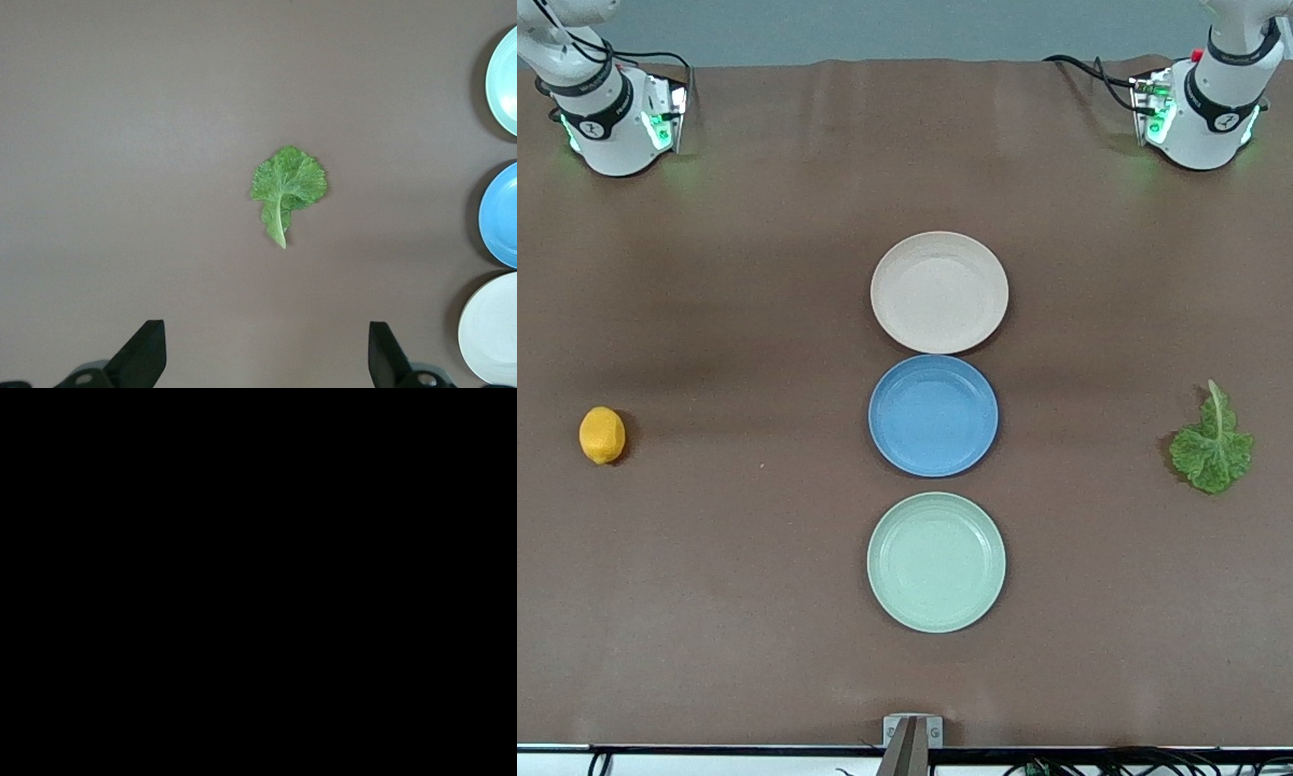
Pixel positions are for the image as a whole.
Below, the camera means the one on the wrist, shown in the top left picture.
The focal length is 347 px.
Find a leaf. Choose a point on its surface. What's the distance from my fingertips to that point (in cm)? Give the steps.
Where the fingertips would meet: pixel (267, 341), depth ≈ 16.4 cm
Leaf: pixel (288, 188), depth ≈ 59.2 cm
Ahead = object depth - fingertip depth = 59.2 - 16.4 = 42.8 cm
Right of the fingertips ≈ 0.9 cm
Down from the fingertips ≈ -9.8 cm
Straight-line distance = sqrt(ahead^2 + right^2 + down^2) = sqrt(42.8^2 + 0.9^2 + (-9.8)^2) = 43.9 cm
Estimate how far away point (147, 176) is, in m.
0.615
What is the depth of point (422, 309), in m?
0.638
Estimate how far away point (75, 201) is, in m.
0.624
